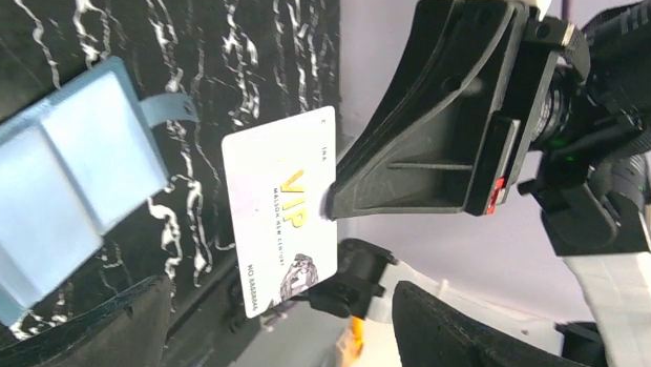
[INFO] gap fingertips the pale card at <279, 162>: 5.2 cm
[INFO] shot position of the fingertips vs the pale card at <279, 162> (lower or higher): lower
